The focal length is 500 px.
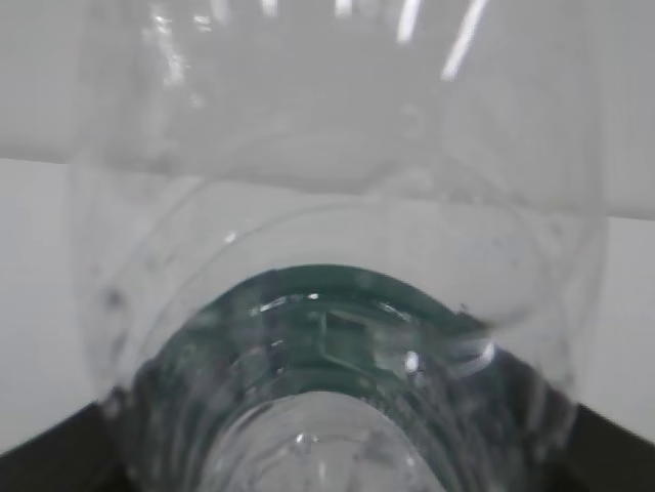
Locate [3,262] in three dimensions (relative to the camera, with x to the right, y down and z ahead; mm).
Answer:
(-192, 21, 298)

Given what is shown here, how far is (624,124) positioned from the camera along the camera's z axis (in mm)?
403

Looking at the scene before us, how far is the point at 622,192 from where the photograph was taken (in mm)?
437

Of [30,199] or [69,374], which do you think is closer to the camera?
[69,374]

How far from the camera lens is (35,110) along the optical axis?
39.5 centimetres

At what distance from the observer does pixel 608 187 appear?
434 mm

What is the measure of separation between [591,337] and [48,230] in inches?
13.41

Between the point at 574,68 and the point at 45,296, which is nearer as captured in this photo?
the point at 45,296

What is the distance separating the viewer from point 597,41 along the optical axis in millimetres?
364

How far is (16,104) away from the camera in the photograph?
392 millimetres

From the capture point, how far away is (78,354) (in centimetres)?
25.0

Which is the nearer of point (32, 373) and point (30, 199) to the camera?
point (32, 373)

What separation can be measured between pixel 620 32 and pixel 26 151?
0.47m

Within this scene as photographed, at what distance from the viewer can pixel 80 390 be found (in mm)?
234

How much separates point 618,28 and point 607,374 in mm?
244

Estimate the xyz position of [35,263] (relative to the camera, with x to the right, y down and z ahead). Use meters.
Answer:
(-0.174, 0.021, 0.300)

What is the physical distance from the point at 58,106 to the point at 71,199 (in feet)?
0.28

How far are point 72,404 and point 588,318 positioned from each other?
0.939ft

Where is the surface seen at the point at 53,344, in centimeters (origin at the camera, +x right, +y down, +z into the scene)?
(-13.8, 5.8, 25.3)

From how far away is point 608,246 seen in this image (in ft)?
1.23

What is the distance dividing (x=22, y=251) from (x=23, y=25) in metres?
0.17
